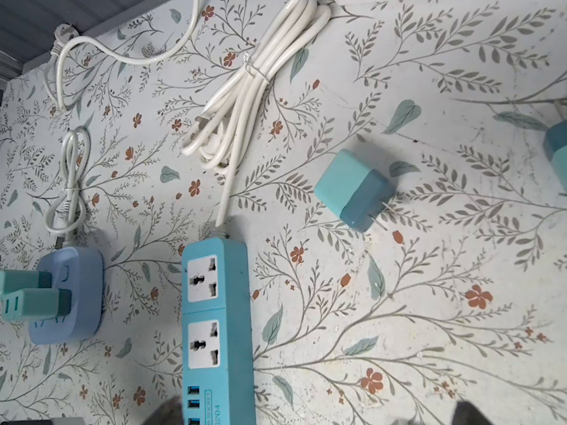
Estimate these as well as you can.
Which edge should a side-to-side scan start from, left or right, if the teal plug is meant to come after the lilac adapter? left
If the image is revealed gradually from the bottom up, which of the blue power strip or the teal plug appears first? the blue power strip
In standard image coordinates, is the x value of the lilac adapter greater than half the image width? no
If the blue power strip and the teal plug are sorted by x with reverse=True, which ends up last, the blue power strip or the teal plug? the blue power strip
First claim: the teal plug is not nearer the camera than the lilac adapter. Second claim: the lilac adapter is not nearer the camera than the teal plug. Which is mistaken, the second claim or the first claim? the first claim
